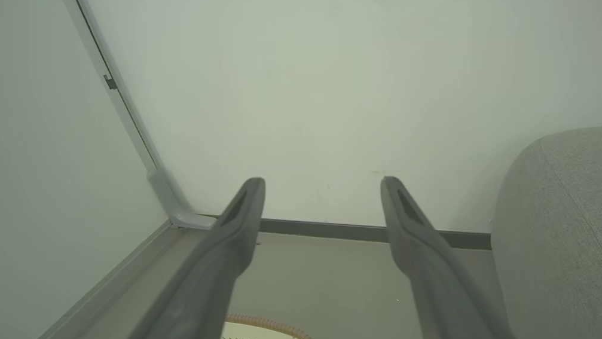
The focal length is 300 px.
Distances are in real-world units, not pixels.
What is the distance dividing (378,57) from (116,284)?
850 mm

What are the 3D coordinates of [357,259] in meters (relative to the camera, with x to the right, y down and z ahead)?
(0.143, 0.227, 0.716)

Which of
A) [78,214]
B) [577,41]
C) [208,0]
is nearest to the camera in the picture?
[577,41]

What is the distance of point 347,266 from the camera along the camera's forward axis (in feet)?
2.315

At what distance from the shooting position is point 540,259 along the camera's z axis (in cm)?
29.7

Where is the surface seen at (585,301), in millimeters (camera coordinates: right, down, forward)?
(249, 117, 217)

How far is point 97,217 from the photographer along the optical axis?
0.762 metres

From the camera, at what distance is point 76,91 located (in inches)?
28.35

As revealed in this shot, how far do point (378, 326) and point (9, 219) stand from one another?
769mm

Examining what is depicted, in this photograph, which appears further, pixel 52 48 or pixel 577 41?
pixel 52 48

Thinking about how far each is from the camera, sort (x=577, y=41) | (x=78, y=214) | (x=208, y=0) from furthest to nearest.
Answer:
1. (x=78, y=214)
2. (x=208, y=0)
3. (x=577, y=41)

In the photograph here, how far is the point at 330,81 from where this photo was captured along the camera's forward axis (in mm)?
586

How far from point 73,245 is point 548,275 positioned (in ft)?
2.987

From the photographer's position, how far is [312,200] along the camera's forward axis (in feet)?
2.524

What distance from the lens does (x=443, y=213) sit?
2.080ft

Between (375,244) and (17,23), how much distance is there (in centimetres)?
91.5

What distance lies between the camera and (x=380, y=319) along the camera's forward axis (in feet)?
1.868

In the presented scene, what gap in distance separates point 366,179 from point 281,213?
28.7 cm

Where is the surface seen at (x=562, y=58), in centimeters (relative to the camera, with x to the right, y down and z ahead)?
(40.9, -17.6, 40.6)

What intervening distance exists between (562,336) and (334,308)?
0.448m

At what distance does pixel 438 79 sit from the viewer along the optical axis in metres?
0.500

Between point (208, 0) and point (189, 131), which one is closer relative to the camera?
point (208, 0)
